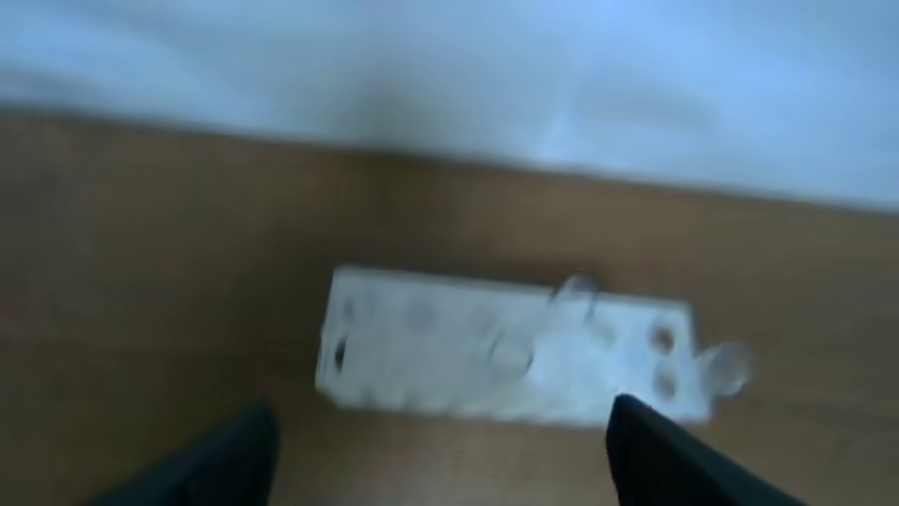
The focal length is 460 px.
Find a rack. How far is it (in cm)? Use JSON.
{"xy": [420, 367], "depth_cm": 21.6}
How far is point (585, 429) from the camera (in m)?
0.29
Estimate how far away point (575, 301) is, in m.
0.23
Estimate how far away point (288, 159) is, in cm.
35.2
